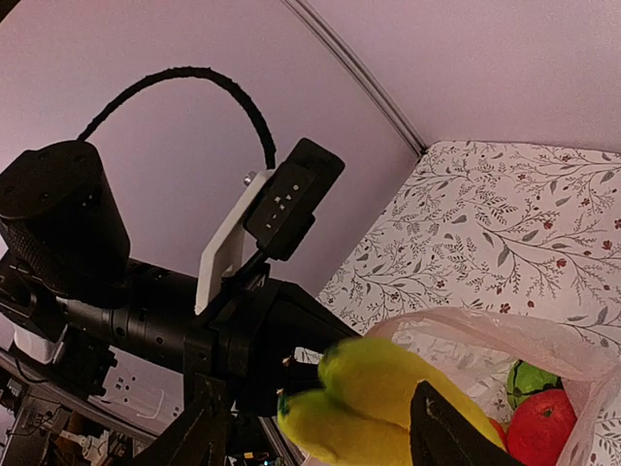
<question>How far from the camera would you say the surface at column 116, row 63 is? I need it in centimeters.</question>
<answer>50.2 cm</answer>
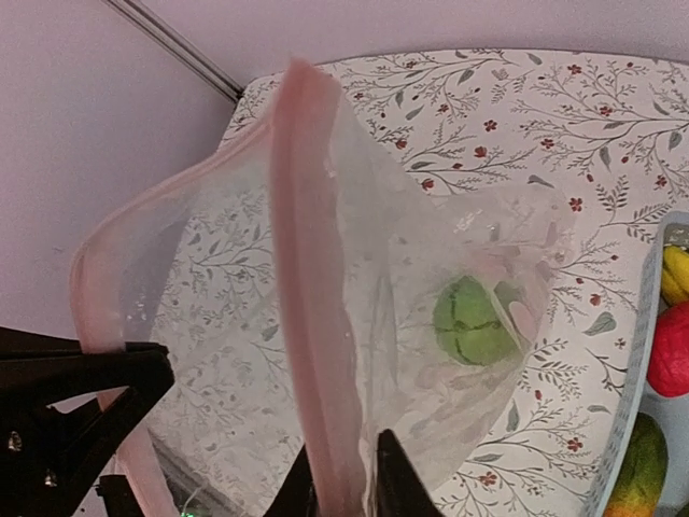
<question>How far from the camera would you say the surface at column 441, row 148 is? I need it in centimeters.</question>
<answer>42.4 cm</answer>
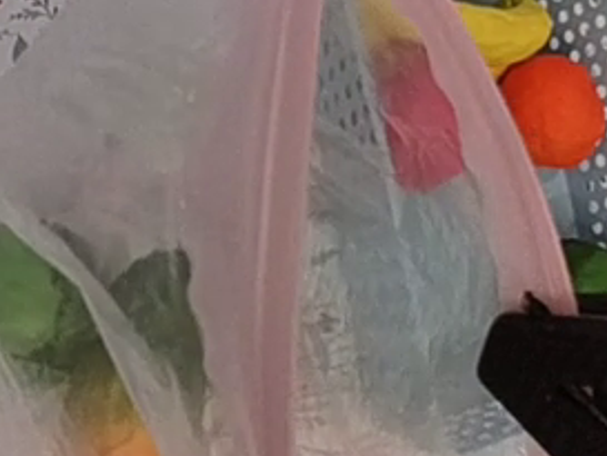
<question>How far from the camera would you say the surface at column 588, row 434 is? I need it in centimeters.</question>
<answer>12.8 cm</answer>
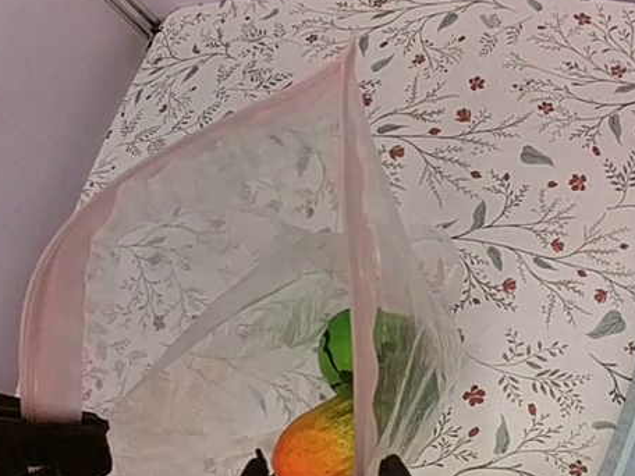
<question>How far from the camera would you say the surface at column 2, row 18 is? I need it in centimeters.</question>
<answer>49.7 cm</answer>
